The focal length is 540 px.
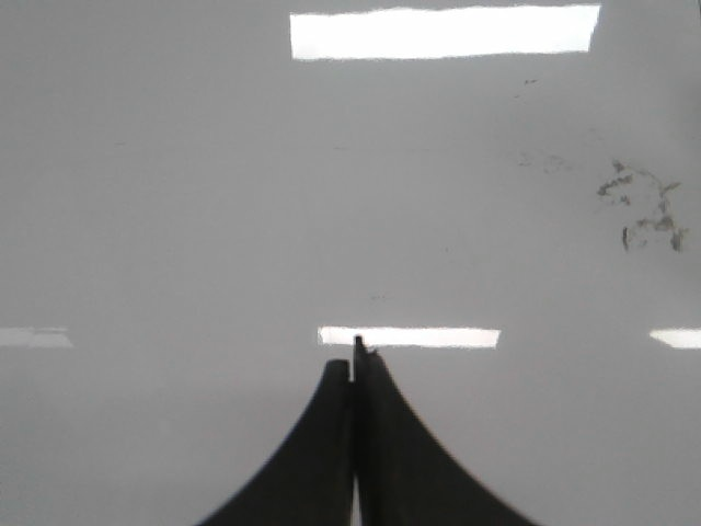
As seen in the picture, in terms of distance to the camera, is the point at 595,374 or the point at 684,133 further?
the point at 684,133

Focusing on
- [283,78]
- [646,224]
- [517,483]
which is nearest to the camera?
[517,483]

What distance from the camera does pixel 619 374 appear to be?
322mm

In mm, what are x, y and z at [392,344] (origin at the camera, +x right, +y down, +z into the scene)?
(28, 58, 331)

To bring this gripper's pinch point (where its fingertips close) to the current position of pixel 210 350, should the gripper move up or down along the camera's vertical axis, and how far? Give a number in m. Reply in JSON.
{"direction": "down", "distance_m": 0.029}

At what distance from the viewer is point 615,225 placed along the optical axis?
0.34 meters

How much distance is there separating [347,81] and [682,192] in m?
0.23

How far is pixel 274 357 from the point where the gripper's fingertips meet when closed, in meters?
0.22

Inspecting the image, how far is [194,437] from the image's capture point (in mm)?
323

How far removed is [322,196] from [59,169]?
0.18m

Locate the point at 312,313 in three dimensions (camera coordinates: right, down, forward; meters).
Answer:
(-0.021, 0.040, 0.336)

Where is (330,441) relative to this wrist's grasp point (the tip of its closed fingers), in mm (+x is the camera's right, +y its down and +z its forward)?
(-6, -4, -36)

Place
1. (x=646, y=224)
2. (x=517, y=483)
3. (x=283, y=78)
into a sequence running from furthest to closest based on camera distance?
1. (x=283, y=78)
2. (x=646, y=224)
3. (x=517, y=483)

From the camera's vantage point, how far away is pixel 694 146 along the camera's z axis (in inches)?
13.74

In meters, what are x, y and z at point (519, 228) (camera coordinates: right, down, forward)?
(0.109, -0.014, 0.343)

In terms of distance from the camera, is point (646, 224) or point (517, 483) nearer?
point (517, 483)

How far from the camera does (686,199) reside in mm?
342

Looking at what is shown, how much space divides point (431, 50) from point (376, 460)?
0.34 m

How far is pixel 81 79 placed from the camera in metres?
0.37

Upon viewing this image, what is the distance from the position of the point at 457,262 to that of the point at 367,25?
175 millimetres

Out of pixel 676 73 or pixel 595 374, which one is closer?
pixel 595 374

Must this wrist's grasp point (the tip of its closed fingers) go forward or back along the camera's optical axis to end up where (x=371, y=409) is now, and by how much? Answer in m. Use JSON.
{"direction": "back", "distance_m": 0.027}

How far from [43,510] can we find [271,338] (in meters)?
0.16

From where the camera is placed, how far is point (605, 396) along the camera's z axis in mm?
320

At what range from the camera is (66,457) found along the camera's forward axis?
32.3 centimetres

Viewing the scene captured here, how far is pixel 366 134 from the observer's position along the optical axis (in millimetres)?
358

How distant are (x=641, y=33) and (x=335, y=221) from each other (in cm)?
24.2
